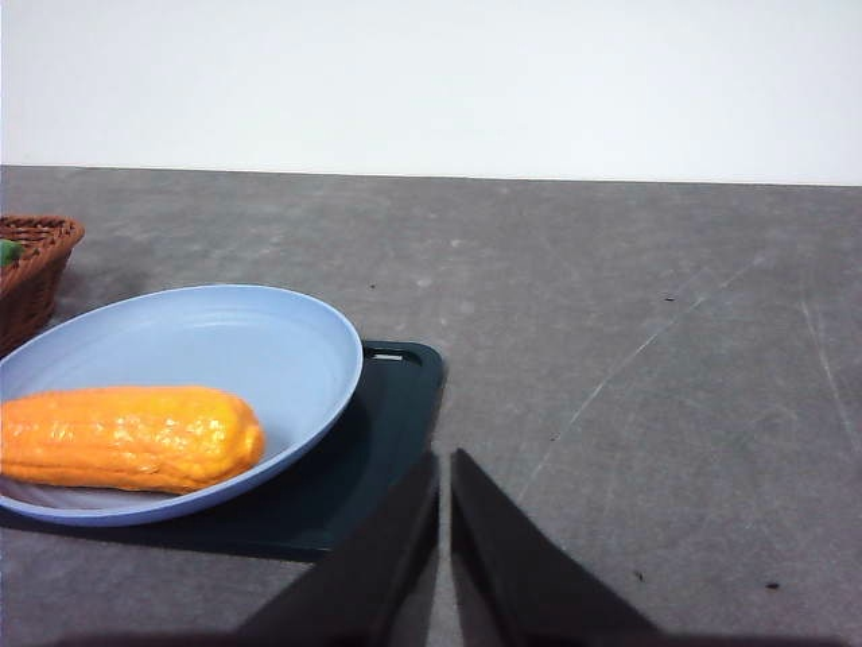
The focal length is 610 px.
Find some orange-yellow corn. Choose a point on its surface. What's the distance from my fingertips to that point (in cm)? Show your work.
Where the fingertips would meet: at (446, 467), depth ≈ 12.3 cm
Orange-yellow corn: at (128, 438), depth ≈ 26.1 cm
Forward = object depth − fingertip depth = 26.1 − 12.3 = 13.8 cm
Right of the fingertips ≈ -13.5 cm
Down from the fingertips ≈ 2.0 cm
Total distance = √(forward² + right² + down²) = √(13.8² + (-13.5)² + 2.0²) = 19.4 cm
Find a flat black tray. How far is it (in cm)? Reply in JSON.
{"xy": [376, 430], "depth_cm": 32.6}
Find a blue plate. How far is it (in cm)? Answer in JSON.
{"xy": [243, 339], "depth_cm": 38.6}
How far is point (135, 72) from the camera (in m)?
0.696
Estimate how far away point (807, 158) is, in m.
0.672
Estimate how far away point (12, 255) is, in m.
0.380
